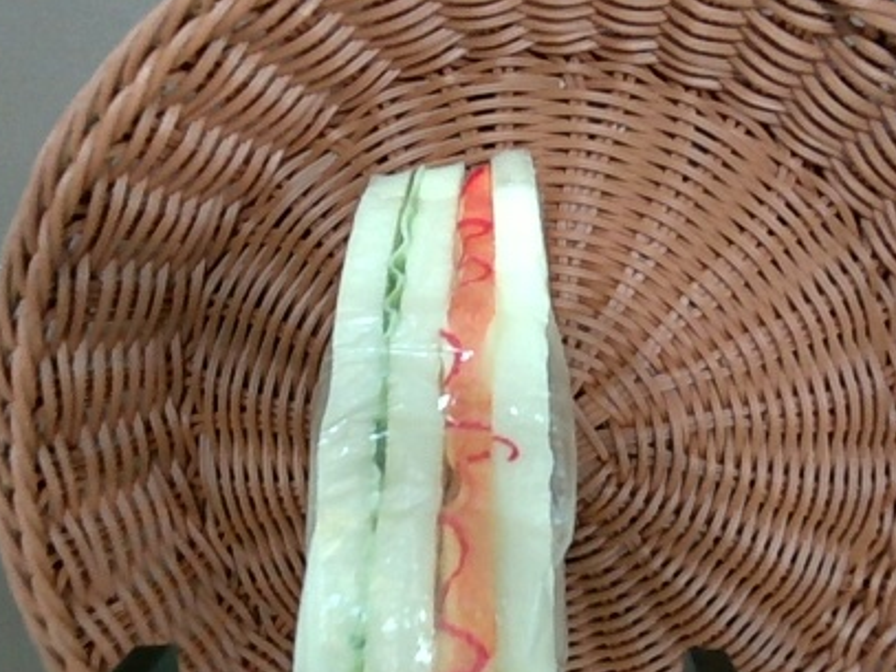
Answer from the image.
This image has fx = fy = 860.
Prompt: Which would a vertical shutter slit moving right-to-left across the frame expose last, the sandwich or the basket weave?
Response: the sandwich

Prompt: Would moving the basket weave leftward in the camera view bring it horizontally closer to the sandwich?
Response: yes

